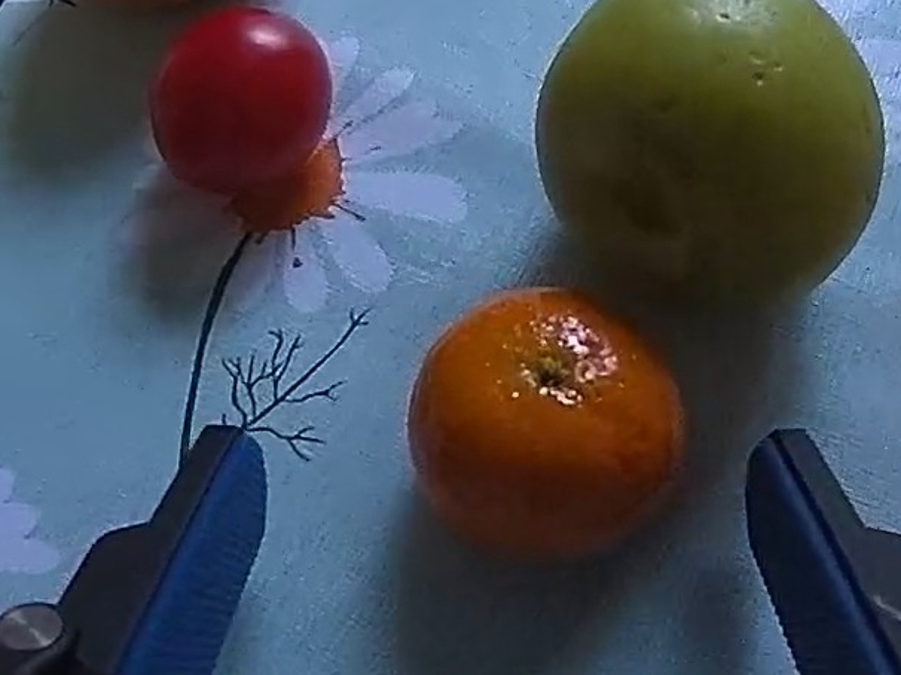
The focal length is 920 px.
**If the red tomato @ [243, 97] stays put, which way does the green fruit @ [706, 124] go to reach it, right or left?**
left

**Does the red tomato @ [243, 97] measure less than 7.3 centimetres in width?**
yes

